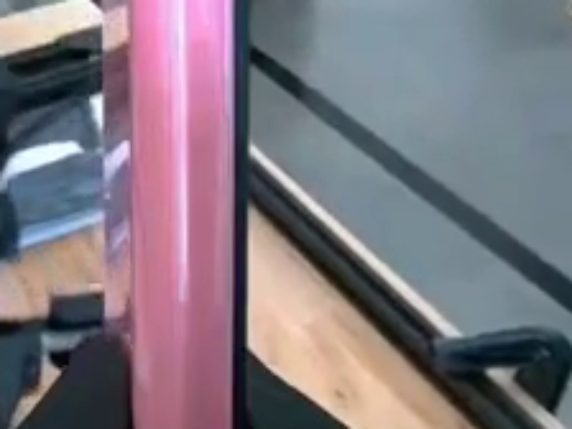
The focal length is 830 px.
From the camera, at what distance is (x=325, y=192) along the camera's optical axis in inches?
85.76

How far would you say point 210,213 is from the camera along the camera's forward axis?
0.246ft

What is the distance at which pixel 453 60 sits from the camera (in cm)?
278.5

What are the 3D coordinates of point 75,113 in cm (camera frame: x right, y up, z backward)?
(-18.8, 9.1, -72.7)

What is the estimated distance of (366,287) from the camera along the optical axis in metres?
0.592

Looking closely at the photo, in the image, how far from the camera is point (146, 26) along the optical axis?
75 mm

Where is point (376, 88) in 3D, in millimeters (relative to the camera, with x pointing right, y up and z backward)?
(250, 374, -2602)

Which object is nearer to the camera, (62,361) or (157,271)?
(157,271)

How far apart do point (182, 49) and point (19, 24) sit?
852 millimetres

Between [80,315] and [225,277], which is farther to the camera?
[80,315]

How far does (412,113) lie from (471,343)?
2024mm

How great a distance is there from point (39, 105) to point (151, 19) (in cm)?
69.3

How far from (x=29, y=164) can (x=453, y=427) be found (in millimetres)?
376

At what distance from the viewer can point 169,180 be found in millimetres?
74

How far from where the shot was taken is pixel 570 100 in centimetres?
265.1

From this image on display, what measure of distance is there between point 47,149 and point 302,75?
198.3 cm

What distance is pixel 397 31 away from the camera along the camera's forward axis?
113.87 inches

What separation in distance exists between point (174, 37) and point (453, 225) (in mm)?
2092

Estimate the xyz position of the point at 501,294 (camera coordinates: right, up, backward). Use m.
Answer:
(0.451, -0.177, -1.959)

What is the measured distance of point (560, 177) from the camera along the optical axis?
2341mm
